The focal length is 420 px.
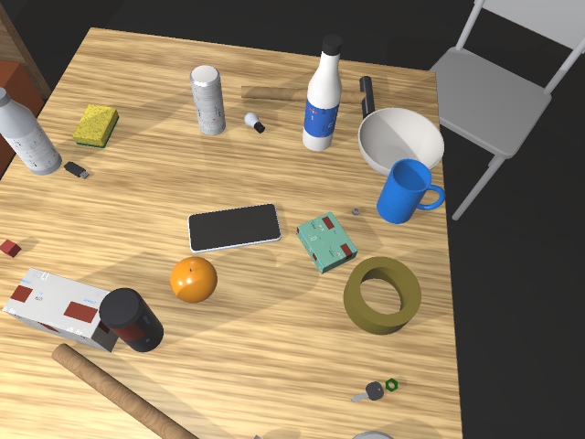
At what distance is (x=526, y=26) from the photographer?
1.499 metres

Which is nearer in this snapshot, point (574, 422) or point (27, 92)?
point (574, 422)

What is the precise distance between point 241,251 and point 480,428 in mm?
1209

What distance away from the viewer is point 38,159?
73.5 centimetres

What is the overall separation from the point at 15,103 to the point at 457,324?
154.1 centimetres

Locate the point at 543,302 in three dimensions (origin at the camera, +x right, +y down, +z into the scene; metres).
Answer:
(1.001, 0.330, 1.669)

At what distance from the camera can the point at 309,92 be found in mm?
728

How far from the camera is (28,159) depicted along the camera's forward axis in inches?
28.69

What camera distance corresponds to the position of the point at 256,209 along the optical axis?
748mm

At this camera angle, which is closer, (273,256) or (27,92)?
(273,256)

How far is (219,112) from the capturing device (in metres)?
0.795

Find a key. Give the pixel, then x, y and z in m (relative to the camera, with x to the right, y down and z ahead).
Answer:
(370,392), at (0.114, 0.252, 0.609)

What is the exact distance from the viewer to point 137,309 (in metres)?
0.519

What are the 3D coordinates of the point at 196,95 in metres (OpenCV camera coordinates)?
(-0.171, -0.222, 0.750)

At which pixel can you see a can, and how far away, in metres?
(131, 319), 0.513 metres

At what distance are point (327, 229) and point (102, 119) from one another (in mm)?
486

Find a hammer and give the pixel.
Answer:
(301,94)

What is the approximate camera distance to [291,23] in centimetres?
247.2

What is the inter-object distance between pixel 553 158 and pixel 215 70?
1.933 metres

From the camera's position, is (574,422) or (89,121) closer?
(89,121)
